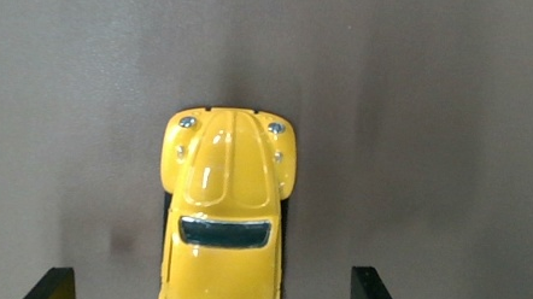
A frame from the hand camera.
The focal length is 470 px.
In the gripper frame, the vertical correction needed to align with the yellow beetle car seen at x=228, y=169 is 1.6 in up.
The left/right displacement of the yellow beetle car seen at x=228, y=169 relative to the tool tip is 0.2 in to the right.
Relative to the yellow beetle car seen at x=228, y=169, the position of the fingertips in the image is lower.
